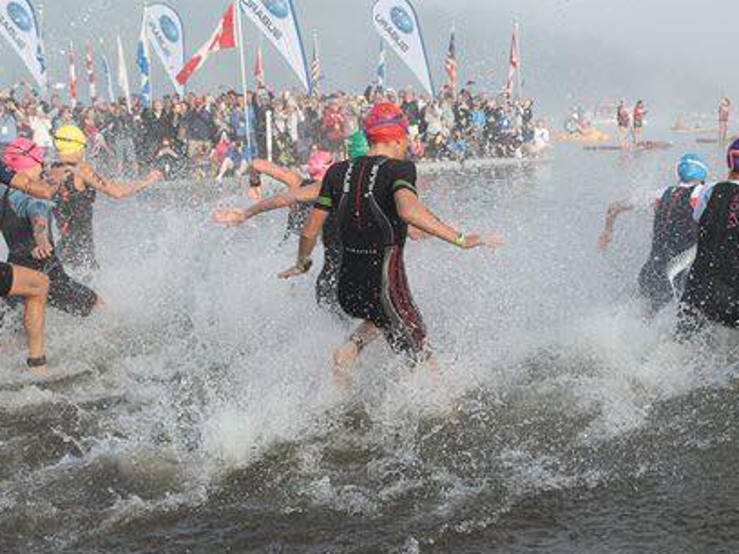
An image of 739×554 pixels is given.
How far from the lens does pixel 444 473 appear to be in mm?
5723

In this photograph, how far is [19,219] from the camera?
8592 mm

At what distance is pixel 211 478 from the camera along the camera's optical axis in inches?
228

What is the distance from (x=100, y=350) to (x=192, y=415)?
239cm

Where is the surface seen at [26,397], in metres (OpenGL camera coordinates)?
(-2.36, -0.84, -7.67)

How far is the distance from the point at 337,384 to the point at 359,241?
0.96 m

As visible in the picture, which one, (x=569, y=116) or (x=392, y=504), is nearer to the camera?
(x=392, y=504)

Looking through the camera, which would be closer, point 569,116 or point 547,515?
point 547,515

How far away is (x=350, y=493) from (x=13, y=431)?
8.25ft

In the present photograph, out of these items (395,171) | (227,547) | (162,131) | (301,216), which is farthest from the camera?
(162,131)

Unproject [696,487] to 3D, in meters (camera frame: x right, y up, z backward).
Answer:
(1.68, -1.09, -5.41)

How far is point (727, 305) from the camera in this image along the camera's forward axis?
7207 mm

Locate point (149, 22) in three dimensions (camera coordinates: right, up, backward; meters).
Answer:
(-5.75, 6.69, -29.14)

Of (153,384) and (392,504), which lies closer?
(392,504)

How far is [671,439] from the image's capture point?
20.3 feet

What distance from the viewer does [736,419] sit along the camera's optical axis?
6.51 meters

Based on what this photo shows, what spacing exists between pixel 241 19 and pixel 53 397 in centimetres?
1867

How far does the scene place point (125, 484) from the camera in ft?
18.9

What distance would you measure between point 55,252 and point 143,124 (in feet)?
58.8

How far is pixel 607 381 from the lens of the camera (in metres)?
7.38

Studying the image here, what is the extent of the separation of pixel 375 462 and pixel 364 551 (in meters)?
1.18

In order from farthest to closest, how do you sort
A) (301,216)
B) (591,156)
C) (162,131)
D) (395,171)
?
(591,156) → (162,131) → (301,216) → (395,171)

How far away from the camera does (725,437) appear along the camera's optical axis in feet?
20.3
